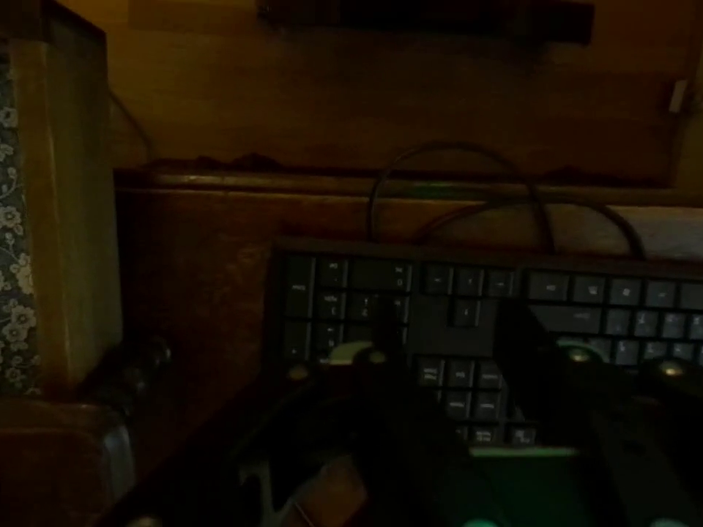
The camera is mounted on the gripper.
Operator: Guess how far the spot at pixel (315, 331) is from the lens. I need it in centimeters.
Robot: approx. 31 centimeters
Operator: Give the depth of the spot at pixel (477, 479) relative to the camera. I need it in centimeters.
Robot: approx. 8 centimeters
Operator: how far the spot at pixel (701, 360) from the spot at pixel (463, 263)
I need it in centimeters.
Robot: approx. 17 centimeters
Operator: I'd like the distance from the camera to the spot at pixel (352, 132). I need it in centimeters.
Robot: approx. 119 centimeters
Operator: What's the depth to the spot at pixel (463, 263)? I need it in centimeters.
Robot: approx. 32 centimeters
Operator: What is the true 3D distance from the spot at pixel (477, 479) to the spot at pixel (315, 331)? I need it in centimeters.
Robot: approx. 24 centimeters
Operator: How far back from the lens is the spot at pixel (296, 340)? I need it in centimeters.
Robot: approx. 31 centimeters
